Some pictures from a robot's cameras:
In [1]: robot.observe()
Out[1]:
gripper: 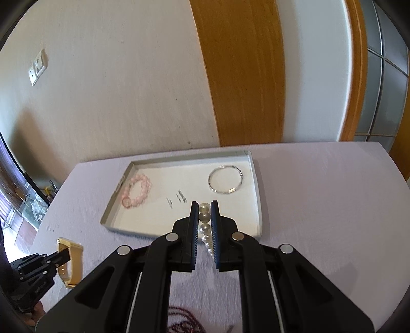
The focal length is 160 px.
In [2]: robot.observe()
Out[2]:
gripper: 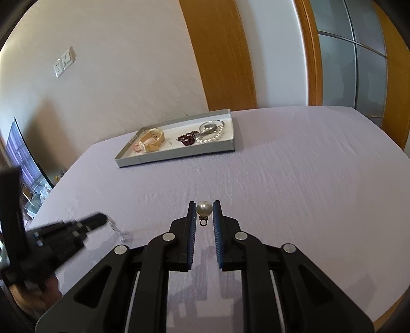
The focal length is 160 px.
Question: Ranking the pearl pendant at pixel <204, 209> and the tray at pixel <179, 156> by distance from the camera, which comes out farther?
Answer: the tray

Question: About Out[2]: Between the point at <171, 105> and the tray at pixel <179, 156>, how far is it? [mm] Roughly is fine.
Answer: ~285 mm

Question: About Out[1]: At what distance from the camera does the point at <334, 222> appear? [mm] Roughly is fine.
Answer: ~192 mm

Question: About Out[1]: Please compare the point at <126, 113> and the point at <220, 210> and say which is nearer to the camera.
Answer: the point at <220, 210>

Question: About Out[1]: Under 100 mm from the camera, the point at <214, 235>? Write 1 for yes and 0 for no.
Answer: 1

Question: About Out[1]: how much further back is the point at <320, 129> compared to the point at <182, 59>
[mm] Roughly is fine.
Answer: ~61 mm

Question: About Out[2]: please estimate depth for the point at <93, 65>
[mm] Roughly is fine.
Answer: ~418 mm

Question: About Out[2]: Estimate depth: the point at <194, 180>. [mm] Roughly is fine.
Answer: ~275 mm

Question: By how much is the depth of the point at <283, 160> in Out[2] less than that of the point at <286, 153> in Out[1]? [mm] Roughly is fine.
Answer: 78 mm

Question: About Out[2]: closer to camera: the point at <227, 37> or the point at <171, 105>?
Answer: the point at <227, 37>

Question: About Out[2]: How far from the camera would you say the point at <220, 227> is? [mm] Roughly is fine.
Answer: ~87 mm

